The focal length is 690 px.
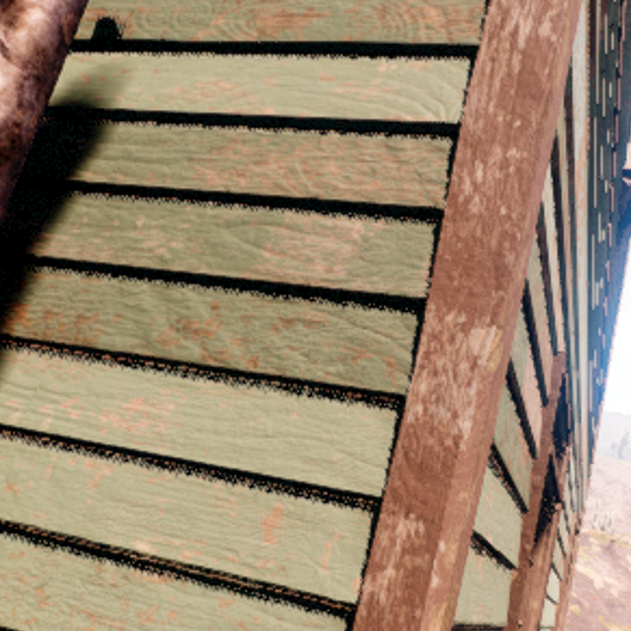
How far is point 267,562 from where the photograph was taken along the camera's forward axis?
1.35 m

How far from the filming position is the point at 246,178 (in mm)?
1781

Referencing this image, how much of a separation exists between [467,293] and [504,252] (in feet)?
0.39

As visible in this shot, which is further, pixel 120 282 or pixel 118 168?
pixel 118 168

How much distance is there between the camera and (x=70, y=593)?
4.90 ft

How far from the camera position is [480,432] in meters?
1.33

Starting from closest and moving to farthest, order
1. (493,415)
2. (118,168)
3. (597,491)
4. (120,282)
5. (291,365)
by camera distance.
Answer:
(493,415) < (291,365) < (120,282) < (118,168) < (597,491)

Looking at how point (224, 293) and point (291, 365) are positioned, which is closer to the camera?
point (291, 365)

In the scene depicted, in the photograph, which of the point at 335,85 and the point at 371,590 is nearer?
the point at 371,590

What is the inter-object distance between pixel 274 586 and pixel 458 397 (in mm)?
520

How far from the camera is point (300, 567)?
1.33m

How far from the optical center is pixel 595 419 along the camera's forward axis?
7.44m

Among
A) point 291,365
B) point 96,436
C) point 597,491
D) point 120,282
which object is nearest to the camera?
point 291,365

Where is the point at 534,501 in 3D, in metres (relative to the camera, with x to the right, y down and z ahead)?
(0.82, 0.70, 2.44)

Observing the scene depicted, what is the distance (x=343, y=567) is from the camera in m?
1.29

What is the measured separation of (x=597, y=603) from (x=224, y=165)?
96.3 feet

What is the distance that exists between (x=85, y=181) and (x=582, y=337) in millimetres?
2728

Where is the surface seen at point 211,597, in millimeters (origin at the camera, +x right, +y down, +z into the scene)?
(-208, 576, 1380)

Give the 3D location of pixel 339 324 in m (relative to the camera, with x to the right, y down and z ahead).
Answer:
(0.06, 0.03, 1.54)

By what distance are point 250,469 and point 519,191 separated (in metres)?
0.82

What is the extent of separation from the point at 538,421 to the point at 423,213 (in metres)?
1.21

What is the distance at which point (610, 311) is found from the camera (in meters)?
7.13

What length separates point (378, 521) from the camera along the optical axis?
4.23ft
